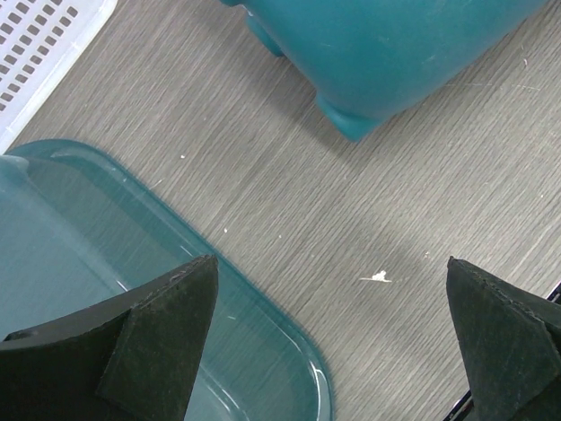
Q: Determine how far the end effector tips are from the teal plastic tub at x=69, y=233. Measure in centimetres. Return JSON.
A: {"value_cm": 29.3}
